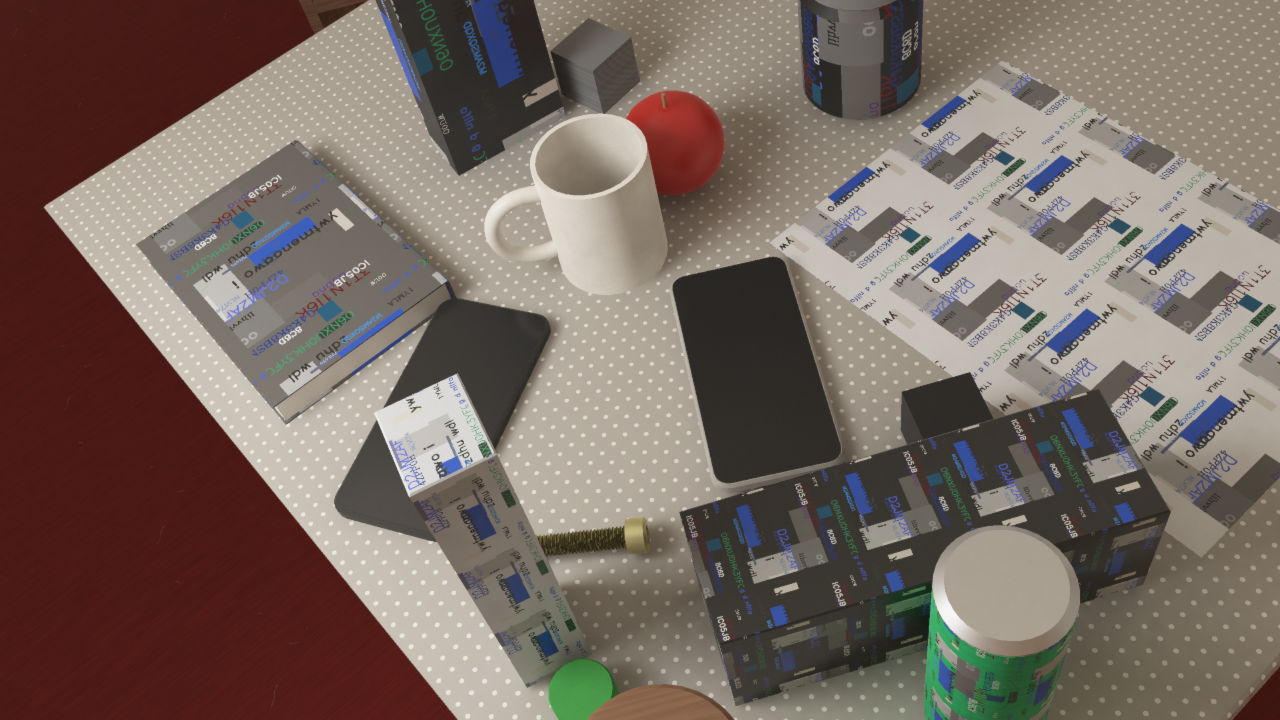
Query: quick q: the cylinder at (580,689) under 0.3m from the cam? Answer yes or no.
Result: No.
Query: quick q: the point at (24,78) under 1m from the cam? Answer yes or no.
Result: No.
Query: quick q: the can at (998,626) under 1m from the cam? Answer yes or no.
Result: Yes.
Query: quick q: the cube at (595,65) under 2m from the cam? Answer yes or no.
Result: Yes.
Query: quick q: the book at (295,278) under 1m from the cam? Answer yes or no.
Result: Yes.
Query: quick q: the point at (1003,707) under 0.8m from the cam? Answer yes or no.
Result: Yes.
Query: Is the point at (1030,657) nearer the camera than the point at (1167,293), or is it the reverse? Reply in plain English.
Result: The closer one is the point at (1030,657).
